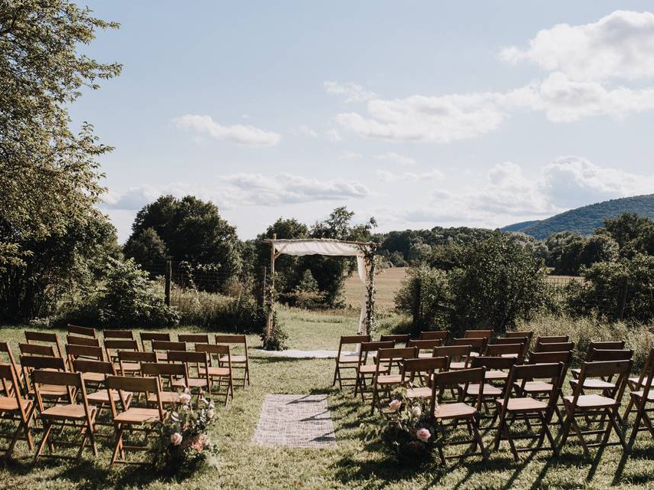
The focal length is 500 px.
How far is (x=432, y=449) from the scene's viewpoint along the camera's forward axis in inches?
193

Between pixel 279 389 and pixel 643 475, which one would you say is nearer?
pixel 643 475

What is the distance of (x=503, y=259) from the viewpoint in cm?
1437

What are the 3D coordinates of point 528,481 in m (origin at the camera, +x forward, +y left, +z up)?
(4.57, -1.82, -2.13)

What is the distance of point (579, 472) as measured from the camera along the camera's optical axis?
15.6 ft

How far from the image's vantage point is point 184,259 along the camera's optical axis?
1589 inches

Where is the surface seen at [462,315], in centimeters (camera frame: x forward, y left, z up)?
(1513, -406, -211)

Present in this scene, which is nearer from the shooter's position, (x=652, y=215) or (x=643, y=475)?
(x=643, y=475)

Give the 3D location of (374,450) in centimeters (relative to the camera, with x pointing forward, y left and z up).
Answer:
(534, -50, -219)

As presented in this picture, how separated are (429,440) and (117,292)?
12.2 m

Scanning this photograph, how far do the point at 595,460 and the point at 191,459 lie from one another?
3.93m

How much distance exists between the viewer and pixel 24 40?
1019cm

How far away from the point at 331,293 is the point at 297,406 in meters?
21.5

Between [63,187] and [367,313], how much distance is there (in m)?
8.13

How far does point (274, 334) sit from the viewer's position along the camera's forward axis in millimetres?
12736

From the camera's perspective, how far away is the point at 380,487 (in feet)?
14.6

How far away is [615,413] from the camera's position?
5.39 m

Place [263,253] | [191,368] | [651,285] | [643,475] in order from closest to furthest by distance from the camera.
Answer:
[643,475]
[191,368]
[651,285]
[263,253]

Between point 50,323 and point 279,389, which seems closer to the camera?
point 279,389

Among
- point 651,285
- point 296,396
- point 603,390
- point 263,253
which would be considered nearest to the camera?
point 603,390

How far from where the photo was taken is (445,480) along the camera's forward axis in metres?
4.58

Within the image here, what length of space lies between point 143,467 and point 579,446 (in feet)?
14.7

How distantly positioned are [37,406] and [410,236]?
64985 mm
